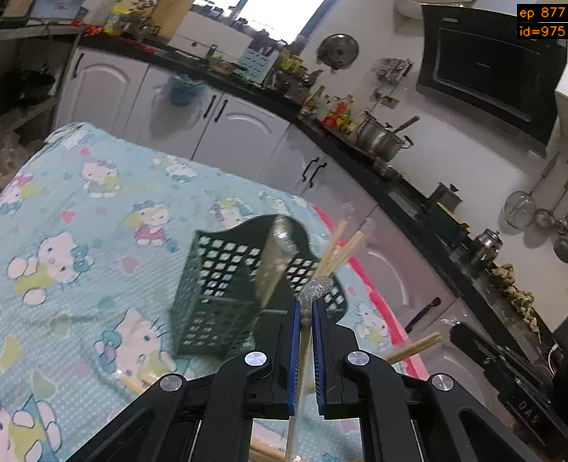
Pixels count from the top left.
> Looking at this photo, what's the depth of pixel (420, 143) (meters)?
1.3 m
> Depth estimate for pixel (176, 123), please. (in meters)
1.2 m
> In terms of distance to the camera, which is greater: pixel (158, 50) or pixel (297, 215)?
Pixel (158, 50)
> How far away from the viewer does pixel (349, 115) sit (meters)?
1.7 m
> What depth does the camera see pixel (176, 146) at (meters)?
1.3 m
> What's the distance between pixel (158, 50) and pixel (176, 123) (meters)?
0.5 m
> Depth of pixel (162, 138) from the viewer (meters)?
1.3 m
